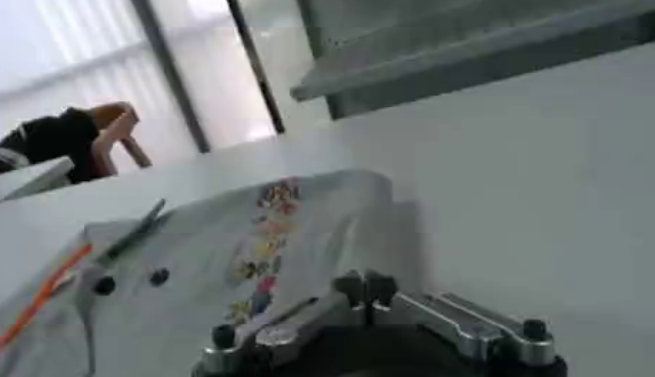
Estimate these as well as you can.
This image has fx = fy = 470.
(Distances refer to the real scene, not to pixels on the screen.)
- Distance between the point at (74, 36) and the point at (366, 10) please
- About 1.282 meters.
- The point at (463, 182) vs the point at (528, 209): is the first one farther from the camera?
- Yes.
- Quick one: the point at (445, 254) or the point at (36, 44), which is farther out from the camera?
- The point at (36, 44).
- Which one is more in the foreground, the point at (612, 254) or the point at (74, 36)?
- The point at (612, 254).
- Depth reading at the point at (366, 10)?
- About 1.403 meters.
